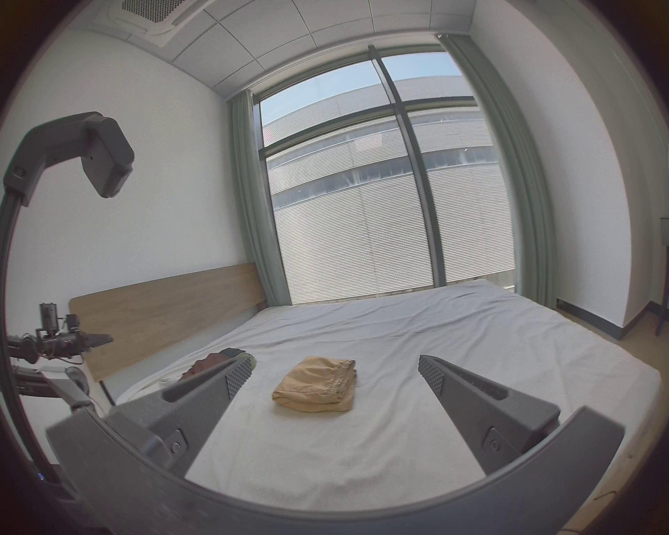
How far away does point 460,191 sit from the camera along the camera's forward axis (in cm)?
121.4

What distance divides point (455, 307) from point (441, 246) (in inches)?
23.61

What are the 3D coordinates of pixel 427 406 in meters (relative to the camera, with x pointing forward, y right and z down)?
(0.358, 0.237, 0.352)

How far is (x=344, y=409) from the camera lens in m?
0.419

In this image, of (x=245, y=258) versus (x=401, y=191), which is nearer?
(x=401, y=191)

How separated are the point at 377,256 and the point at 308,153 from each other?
1213mm

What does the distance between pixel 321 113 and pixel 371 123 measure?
1.710ft

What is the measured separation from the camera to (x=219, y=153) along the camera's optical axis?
143.5cm

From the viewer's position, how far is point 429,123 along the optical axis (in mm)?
1206

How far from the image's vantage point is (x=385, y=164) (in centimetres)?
143.6

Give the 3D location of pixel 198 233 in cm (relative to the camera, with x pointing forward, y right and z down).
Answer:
(118.2, -104.9, -26.7)

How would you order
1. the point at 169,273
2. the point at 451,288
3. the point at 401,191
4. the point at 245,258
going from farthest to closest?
the point at 245,258 → the point at 401,191 → the point at 451,288 → the point at 169,273

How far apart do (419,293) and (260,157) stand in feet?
6.568

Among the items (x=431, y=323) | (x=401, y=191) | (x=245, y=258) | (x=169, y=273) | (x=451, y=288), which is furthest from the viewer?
(x=245, y=258)

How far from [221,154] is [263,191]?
64.1cm

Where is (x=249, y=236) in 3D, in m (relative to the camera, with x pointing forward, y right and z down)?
(1.627, -0.816, -0.306)

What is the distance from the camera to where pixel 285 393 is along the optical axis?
0.463m

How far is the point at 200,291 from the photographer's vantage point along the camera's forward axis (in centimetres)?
107.0

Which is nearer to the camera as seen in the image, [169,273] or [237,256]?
[169,273]

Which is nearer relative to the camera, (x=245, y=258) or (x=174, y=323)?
(x=174, y=323)

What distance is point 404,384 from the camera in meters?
0.464

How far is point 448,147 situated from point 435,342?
1537 millimetres

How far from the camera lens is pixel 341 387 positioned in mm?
467
